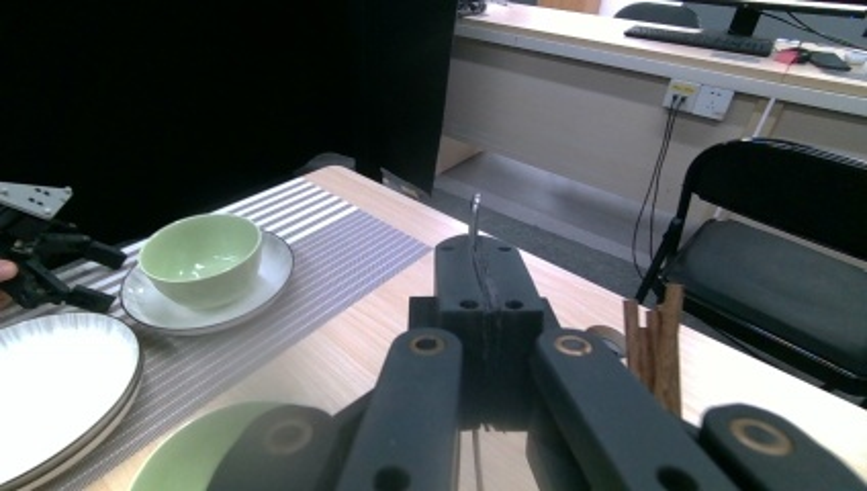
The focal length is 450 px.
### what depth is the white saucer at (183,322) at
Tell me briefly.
Looking through the camera, the white saucer at (183,322) is about 467 mm away.

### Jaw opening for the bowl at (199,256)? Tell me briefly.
The estimated width of the bowl at (199,256) is 120 mm.

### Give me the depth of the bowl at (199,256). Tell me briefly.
Seen from the camera, the bowl at (199,256) lies at a depth of 523 mm.

